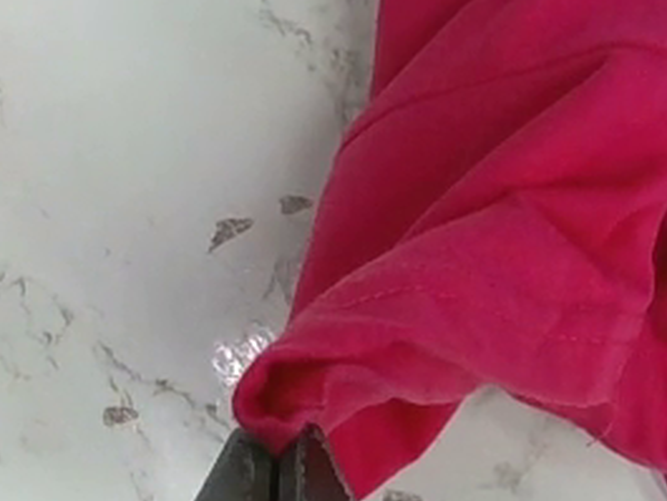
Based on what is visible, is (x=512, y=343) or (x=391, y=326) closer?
(x=391, y=326)

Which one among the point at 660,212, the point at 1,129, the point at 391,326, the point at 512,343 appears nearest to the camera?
the point at 391,326

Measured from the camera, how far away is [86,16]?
0.280 m

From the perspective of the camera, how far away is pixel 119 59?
0.280 meters

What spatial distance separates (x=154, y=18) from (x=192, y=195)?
50 millimetres

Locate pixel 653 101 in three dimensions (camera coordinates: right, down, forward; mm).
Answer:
(66, -31, 212)

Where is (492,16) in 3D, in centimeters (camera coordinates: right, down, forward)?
(3.6, -5.3, 23.4)

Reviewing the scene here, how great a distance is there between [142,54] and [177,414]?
0.103m

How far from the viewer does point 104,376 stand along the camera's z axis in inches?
11.16

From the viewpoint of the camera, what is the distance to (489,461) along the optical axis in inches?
11.06

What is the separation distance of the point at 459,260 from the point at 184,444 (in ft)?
0.399

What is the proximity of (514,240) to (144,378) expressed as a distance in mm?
127

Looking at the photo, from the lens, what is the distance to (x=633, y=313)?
0.226 meters

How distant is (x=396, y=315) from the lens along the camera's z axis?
0.175 m

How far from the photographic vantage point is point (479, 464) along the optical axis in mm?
281

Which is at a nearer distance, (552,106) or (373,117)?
(552,106)

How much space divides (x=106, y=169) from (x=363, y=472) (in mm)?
117

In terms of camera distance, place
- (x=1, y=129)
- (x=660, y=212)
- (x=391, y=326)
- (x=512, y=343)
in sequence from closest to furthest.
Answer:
(x=391, y=326), (x=512, y=343), (x=660, y=212), (x=1, y=129)

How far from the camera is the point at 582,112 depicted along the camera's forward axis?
211mm

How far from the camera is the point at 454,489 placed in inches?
11.09

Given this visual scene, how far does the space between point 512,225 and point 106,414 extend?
0.139m

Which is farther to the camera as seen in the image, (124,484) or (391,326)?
(124,484)

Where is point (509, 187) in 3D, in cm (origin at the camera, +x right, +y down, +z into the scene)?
(3.7, -1.3, 21.3)
